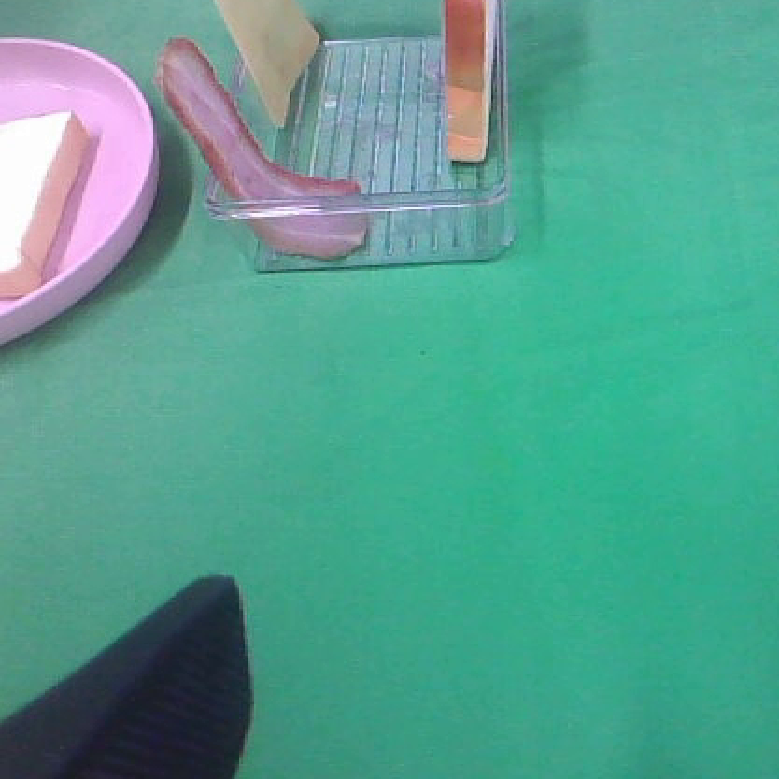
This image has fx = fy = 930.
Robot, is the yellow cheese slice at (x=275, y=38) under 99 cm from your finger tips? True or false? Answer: True.
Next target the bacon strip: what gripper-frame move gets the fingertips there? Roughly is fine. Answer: 13 cm left, 5 cm up, 30 cm forward.
